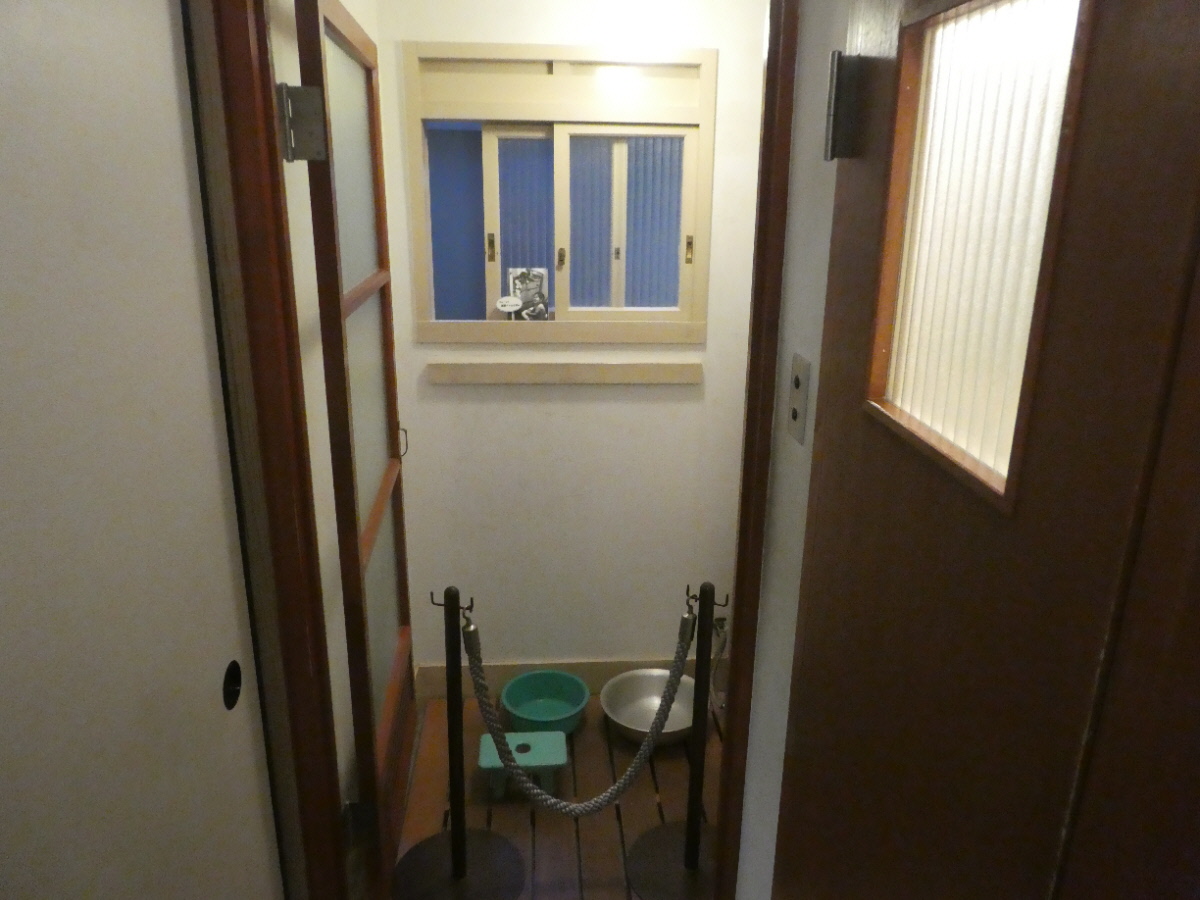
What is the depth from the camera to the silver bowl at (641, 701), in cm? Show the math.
Opposite edges: (600, 705), (693, 705)
Real size across the view ≈ 27.4 cm
Apparent size = 693 - 600 = 93 px
Focal length ≈ 830 px
Distance from the camera = focal length * real size / apparent size = 830 * 27.4 / 93 = 244.5 cm
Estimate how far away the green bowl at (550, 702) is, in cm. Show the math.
Opposite edges: (500, 701), (588, 701)
Real size across the view ≈ 26.0 cm
Apparent size = 588 - 500 = 88 px
Distance from the camera = focal length * real size / apparent size = 830 * 26.0 / 88 = 245.2 cm
